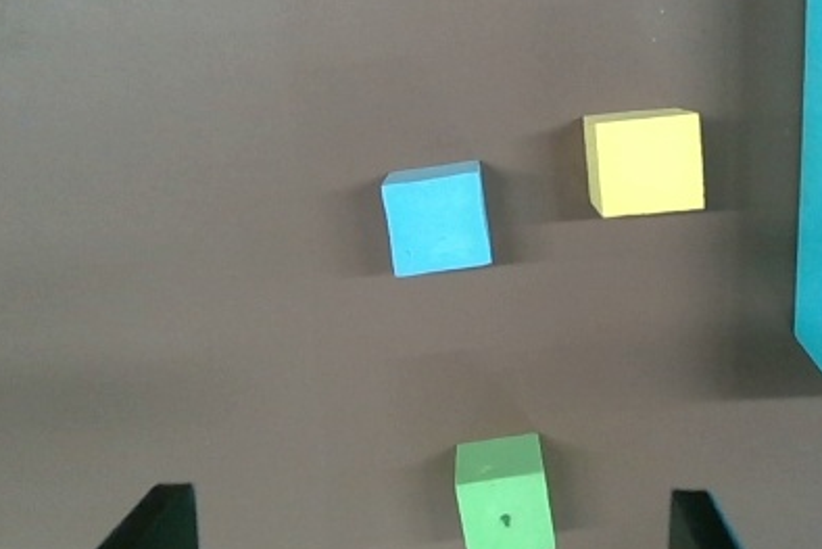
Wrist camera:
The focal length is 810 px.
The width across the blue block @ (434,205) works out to 0.060 m.
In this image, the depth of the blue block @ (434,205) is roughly 0.492 m.
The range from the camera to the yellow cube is 0.488 m.
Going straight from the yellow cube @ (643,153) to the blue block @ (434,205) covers 0.130 m.
